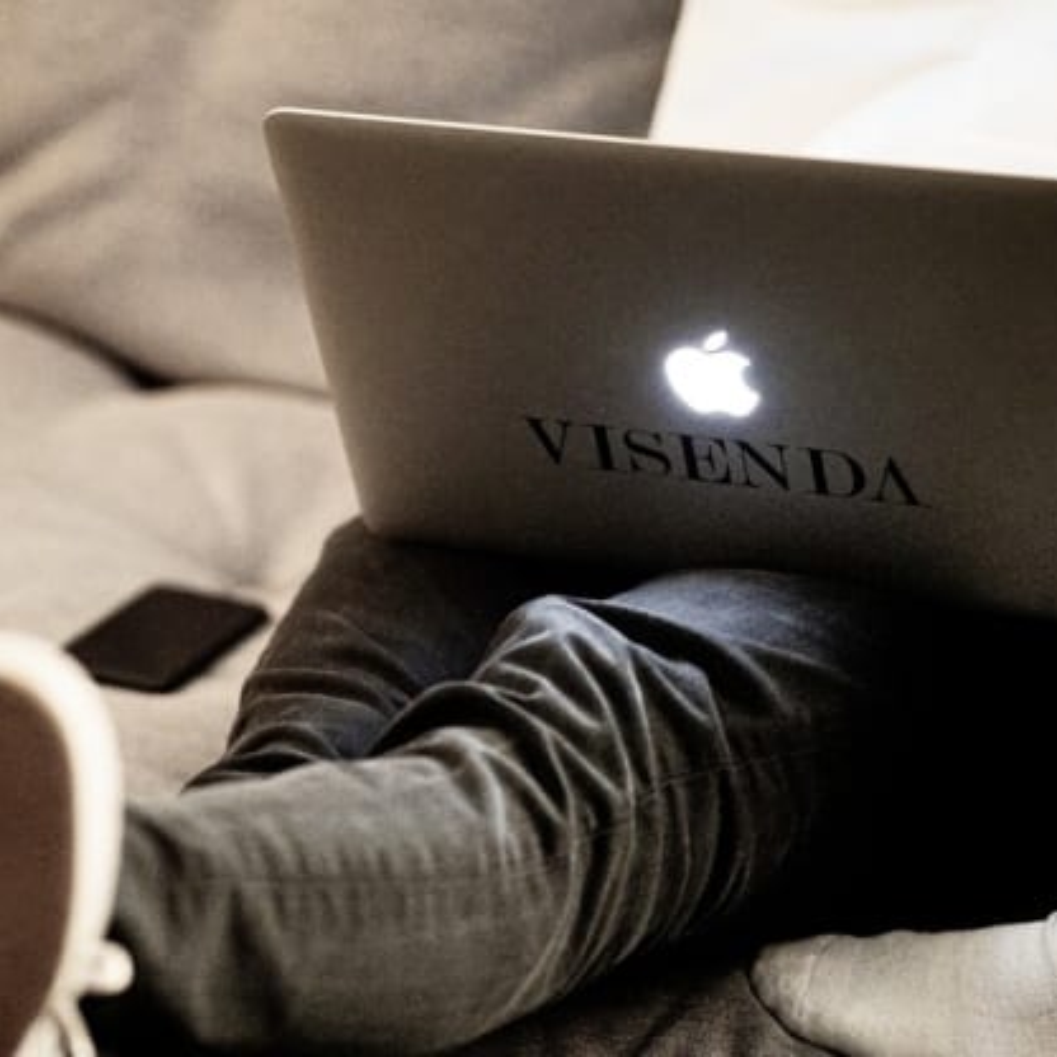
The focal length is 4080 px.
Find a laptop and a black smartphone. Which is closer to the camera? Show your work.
Laptop: at (753, 369), depth ≈ 147.7 cm
Black smartphone: at (163, 639), depth ≈ 180.7 cm
Depths: 147.7 < 180.7
Closer to the camera: laptop
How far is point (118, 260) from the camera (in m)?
2.133
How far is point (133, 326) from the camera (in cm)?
214.4
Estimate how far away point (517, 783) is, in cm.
140.8
